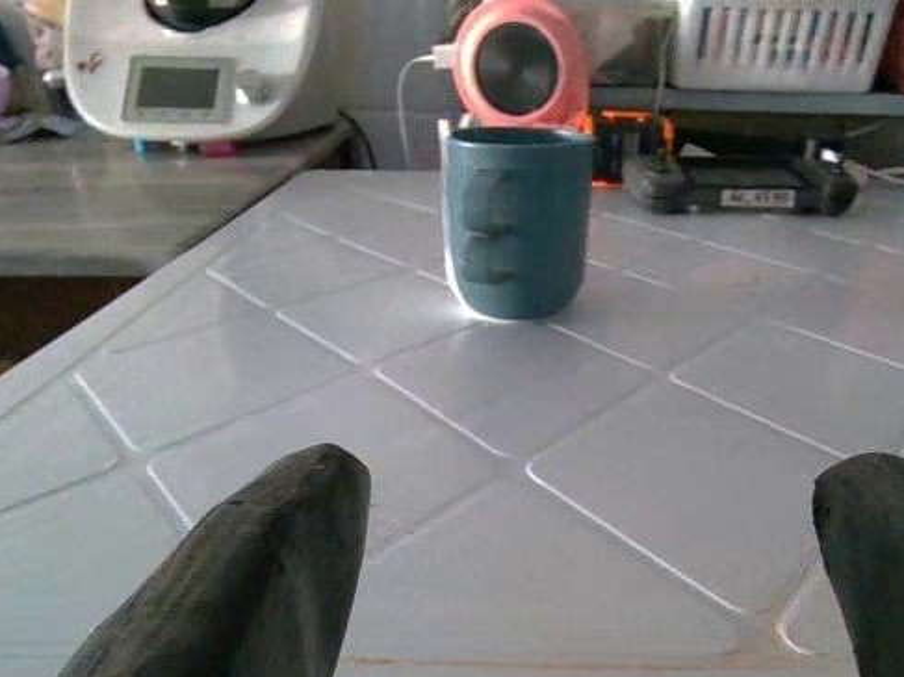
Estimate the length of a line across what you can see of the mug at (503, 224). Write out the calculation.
True span ~ 7.3 cm
Opposite edges: (444, 224), (587, 224)
Span in pixels = 587 - 444 = 143 px
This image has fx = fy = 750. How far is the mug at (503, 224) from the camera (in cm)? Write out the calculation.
Distance = focal length * true span / span in pixels = 750 * 7.3 / 143 = 38.3 cm
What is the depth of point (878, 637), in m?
0.085
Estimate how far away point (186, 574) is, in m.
0.068
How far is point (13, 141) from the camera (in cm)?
88.9
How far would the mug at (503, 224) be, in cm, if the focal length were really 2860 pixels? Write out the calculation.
Distance = focal length * true span / span in pixels = 2860 * 7.3 / 143 = 146.0 cm
